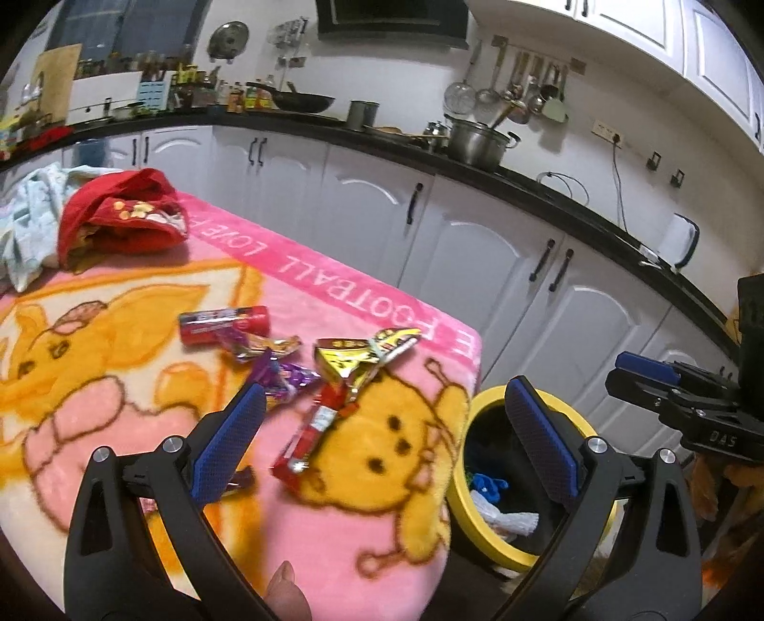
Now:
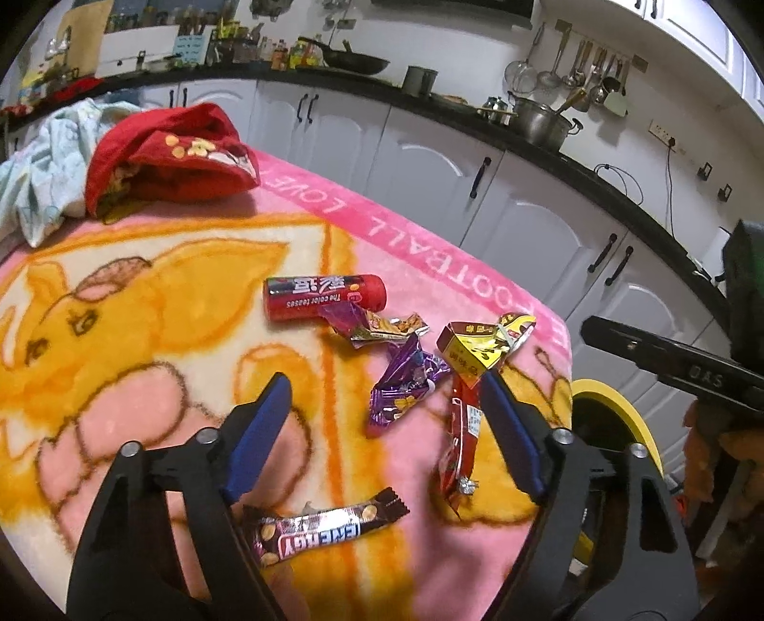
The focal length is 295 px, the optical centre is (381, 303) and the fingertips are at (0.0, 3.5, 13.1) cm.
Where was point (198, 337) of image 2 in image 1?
[135, 358]
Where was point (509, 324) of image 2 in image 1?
[387, 338]
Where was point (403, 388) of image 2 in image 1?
[263, 390]
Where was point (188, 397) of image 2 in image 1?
[125, 398]
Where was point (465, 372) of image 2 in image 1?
[331, 380]
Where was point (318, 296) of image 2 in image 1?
[214, 325]
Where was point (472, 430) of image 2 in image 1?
[316, 425]
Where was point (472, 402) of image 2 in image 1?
[332, 404]
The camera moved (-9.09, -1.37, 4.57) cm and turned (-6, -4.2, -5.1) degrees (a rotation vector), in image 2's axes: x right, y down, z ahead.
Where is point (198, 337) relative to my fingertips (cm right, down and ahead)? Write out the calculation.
Match in image 1: (135, 358)
Lens distortion: too large to triangulate
Depth by eye ≈ 17.2 cm
Right of the camera ≈ -12.5 cm
Down from the camera ≈ 2.3 cm
From the fingertips = (right, down, depth) − fingertips = (-12.5, 2.3, 17.2) − (0.0, 3.5, 13.1) = (-12.5, -1.2, 4.1) cm
Would the fingertips close on that exact spot? no
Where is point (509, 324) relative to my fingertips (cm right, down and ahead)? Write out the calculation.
Match in image 1: (387, 338)
Lens distortion: too large to triangulate
Depth by eye ≈ 24.3 cm
Right of the camera ≈ 11.3 cm
Down from the camera ≈ 1.8 cm
From the fingertips = (right, down, depth) − fingertips = (11.3, 1.8, 24.3) − (0.0, 3.5, 13.1) = (11.3, -1.7, 11.2) cm
Would the fingertips close on that exact spot? no
